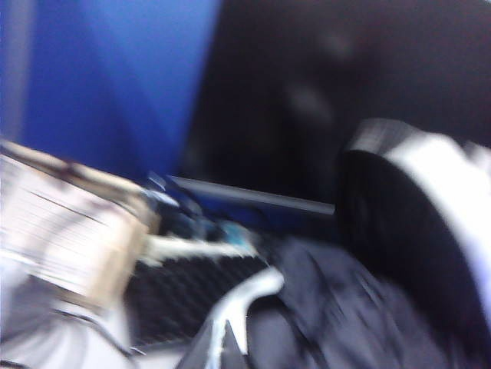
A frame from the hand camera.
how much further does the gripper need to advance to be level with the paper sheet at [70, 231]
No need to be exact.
10 inches forward.
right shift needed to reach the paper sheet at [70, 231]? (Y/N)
N
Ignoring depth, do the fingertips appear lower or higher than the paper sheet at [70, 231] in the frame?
Lower.
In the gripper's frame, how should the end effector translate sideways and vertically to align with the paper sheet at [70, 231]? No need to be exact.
8 inches left and 7 inches down.
